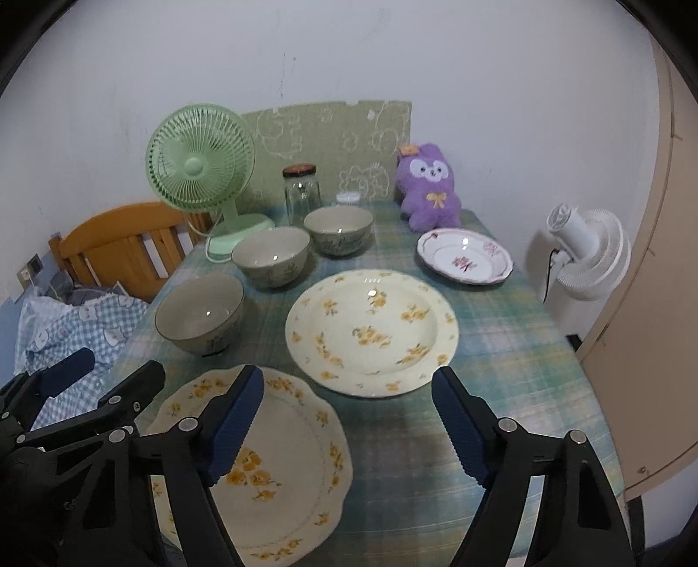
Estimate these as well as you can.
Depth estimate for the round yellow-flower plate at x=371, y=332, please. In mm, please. 336 millimetres
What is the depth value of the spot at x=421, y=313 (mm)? 339 millimetres
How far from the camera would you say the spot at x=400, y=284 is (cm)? 36.8 centimetres
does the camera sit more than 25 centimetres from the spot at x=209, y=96 yes
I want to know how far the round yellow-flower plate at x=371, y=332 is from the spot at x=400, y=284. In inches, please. 3.2 inches
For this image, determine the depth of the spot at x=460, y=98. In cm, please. 46.8 centimetres
